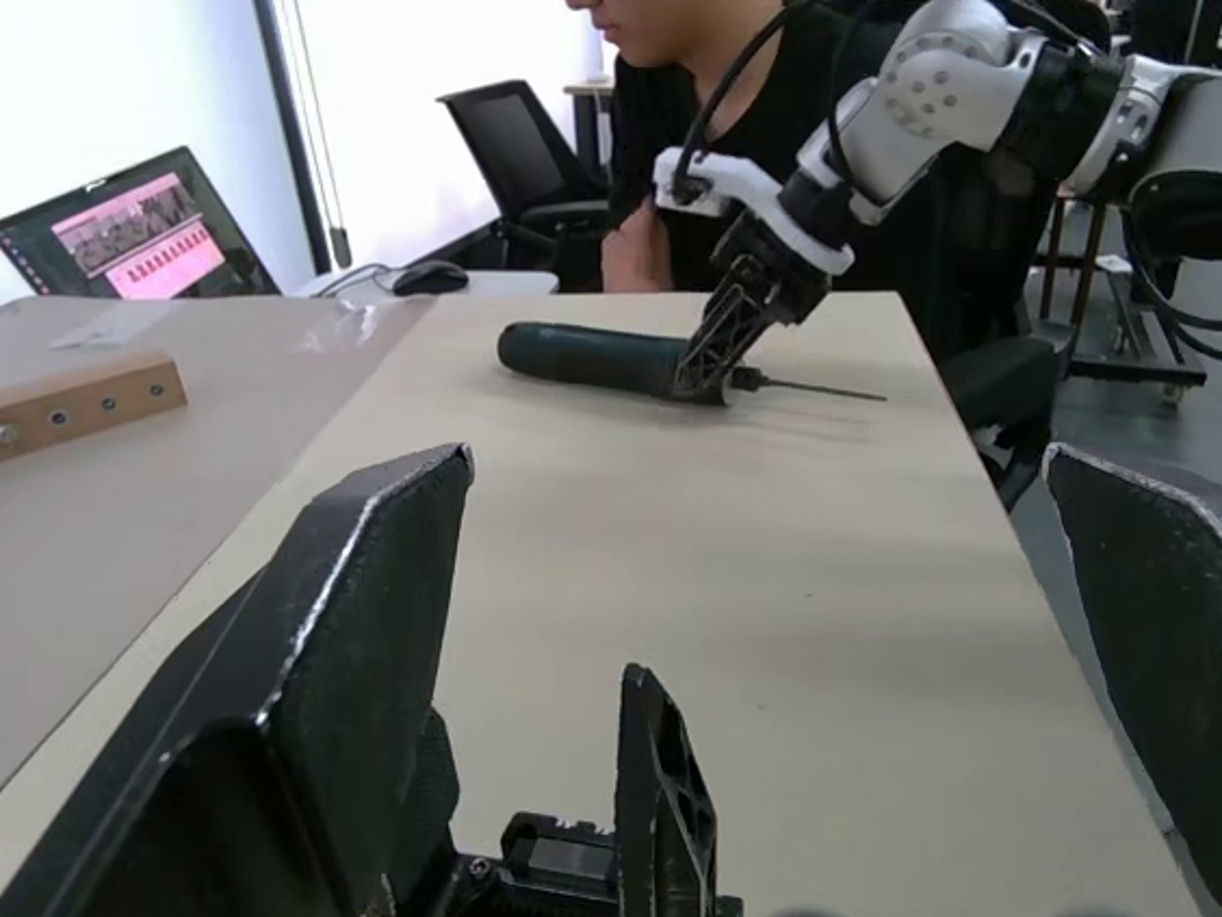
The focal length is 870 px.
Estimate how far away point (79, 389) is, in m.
0.51
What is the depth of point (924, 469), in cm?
47.5
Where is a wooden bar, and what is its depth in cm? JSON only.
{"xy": [76, 406], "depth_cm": 51.5}
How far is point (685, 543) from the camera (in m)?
0.42
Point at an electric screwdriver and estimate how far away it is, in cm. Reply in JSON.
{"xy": [618, 358], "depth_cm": 55.4}
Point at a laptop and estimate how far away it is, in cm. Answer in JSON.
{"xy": [128, 228], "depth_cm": 94.7}
